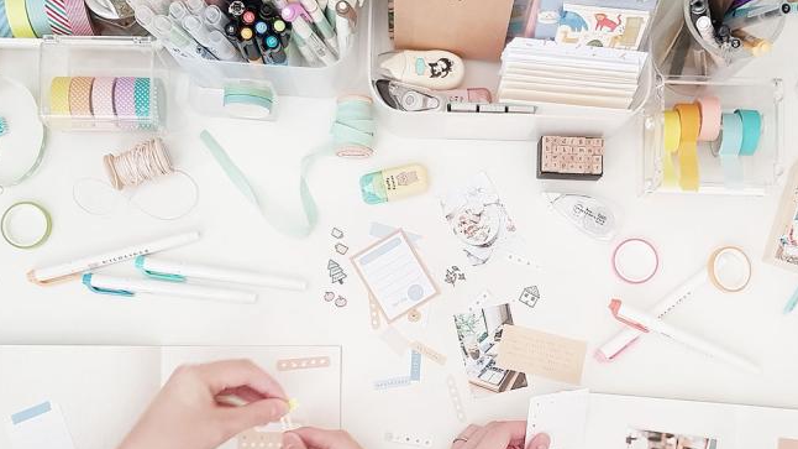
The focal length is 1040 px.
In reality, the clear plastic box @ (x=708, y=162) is 11 centimetres wide.
